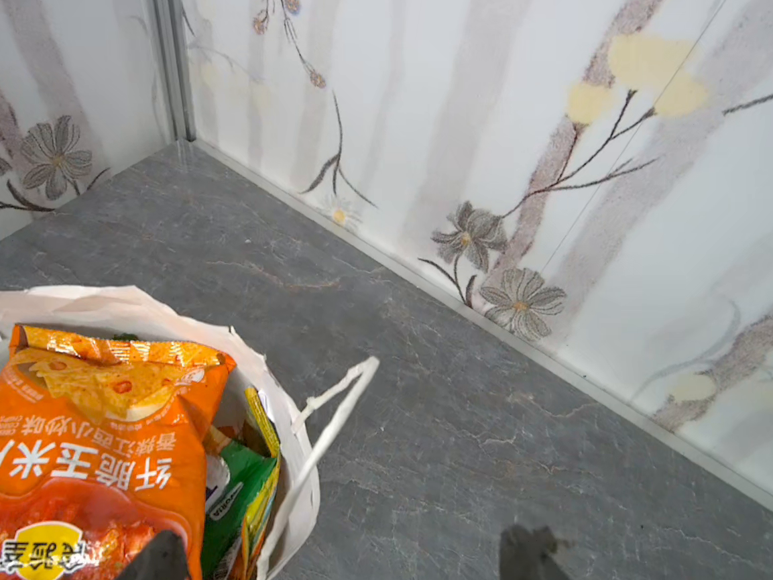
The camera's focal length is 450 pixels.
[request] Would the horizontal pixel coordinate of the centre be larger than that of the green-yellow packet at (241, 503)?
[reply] yes
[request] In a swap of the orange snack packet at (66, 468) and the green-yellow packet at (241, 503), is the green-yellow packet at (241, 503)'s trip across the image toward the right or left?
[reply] left
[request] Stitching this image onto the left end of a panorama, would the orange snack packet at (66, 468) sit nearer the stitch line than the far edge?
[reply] no
